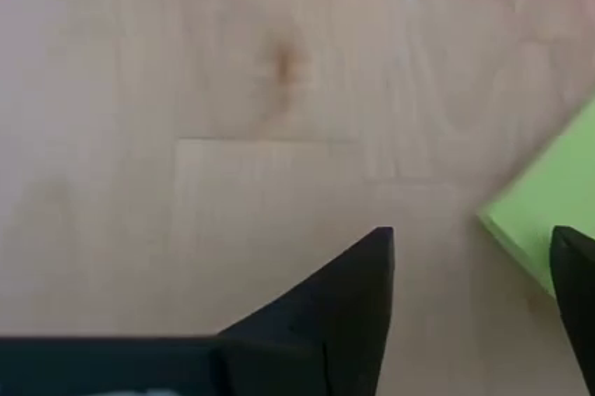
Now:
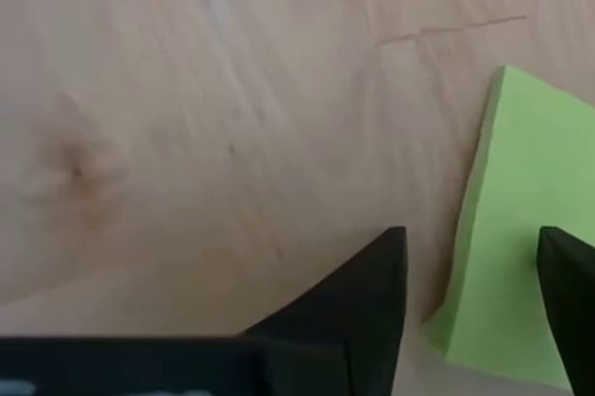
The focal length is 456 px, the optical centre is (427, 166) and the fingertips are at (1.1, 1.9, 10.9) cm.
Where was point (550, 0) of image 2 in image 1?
out of view
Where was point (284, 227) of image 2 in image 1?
[407, 152]
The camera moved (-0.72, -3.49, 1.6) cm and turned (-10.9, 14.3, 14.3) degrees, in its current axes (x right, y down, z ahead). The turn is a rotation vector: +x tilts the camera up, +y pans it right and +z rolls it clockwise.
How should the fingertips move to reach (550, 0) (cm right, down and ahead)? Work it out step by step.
Same point in image 1: out of view, so can't triangulate
Depth by eye ≈ 13.7 cm
Right of the camera = (x − centre x) × depth ÷ focal length = (550 − 427) × 13.7 ÷ 456 = 3.7 cm
Down from the camera = (y − centre y) × depth ÷ focal length = (0 − 166) × 13.7 ÷ 456 = -5.0 cm
From the fingertips = (right, down, depth) − fingertips = (3.7, -5.0, 13.7) − (1.1, 1.9, 10.9) = (2.6, -6.9, 2.8) cm
Between the fingers? no
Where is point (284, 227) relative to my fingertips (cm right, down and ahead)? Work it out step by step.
Same point in image 1: (407, 152)
Lens distortion: small
Without the rotation = (407, 152) rotated by (10.9, -14.3, -14.3) degrees = (274, 82)
Disparity in y = 82 − 227 = -145 px
Pixels from centre = 82 − 166 = -84 px
Depth = (focal length × move down − pixels from centre × move ahead) ÷ disparity = (456 × (-3.49) − (-84) × 1.6) ÷ (-145) = (-1591.44 − (-134.4)) ÷ (-145) = -1457.04 ÷ (-145) = 10.0 cm
Right of the camera = (x − centre x) × depth ÷ focal length = (284 − 427) × 10.0 ÷ 456 = -3.1 cm
Down from the camera = (y − centre y) × depth ÷ focal length = (227 − 166) × 10.0 ÷ 456 = 1.3 cm
From the fingertips = (right, down, depth) − fingertips = (-3.1, 1.3, 10.0) − (1.1, 1.9, 10.9) = (-4.2, -0.6, -0.9) cm
Between the fingers? maybe
